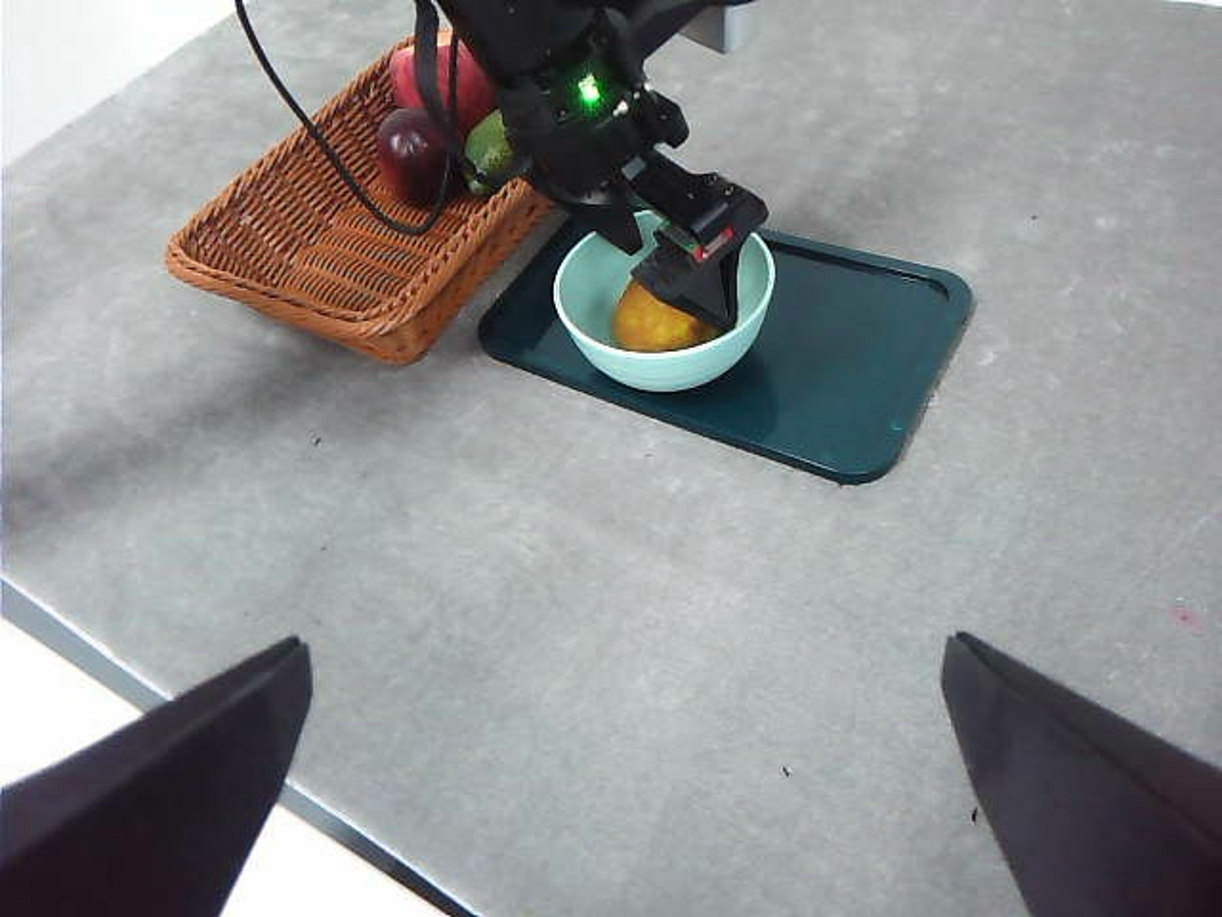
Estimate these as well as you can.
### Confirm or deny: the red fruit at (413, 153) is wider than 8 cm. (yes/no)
No

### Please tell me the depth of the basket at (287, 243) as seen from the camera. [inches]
~23.3 in

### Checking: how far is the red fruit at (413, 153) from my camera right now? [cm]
~57.0 cm

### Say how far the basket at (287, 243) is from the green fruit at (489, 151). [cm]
~15.4 cm

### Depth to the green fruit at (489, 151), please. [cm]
~56.6 cm

